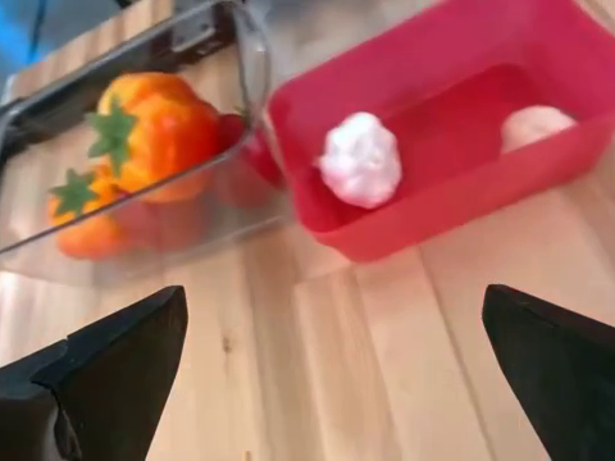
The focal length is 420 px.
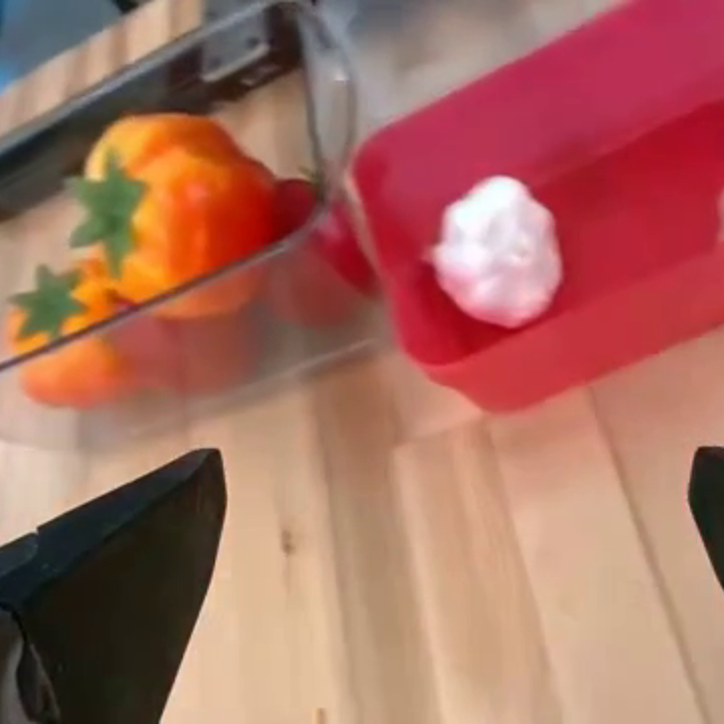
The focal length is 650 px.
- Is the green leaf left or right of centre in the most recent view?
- Left
